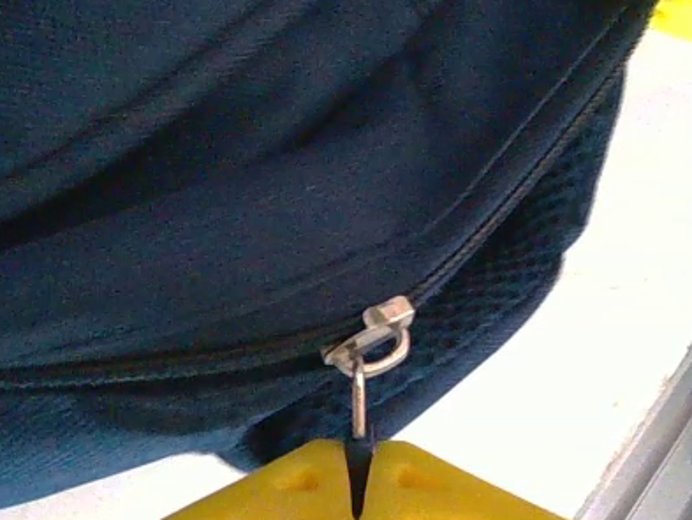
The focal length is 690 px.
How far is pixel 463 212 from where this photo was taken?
0.399 ft

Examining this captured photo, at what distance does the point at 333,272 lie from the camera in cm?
11.4

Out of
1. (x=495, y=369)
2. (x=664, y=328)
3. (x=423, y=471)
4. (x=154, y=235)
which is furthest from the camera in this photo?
(x=664, y=328)

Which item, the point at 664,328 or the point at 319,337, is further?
the point at 664,328

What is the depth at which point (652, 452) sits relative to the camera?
25.3cm

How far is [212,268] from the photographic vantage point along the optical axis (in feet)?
0.352

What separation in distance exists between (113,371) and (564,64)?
0.092m

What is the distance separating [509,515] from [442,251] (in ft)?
0.183

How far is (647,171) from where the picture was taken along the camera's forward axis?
0.828 ft

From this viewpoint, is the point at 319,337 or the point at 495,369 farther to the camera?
the point at 495,369

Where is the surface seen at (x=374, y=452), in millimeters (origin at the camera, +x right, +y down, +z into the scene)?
(4, 24, 89)

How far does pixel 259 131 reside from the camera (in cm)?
11.5

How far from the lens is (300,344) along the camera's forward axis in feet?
0.376

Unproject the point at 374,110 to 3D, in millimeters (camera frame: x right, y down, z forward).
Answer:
(5, -26, 120)

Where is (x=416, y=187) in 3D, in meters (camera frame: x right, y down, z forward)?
(0.012, -0.013, 0.121)

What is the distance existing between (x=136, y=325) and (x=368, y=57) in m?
0.060

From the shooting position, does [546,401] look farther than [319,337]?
Yes

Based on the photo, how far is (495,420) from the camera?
21.2 cm

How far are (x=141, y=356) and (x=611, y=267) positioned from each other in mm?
183

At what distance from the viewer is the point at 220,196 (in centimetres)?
10.8

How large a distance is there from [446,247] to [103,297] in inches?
2.24

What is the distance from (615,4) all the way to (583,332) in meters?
0.136

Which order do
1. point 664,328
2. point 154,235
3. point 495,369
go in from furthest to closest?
point 664,328, point 495,369, point 154,235
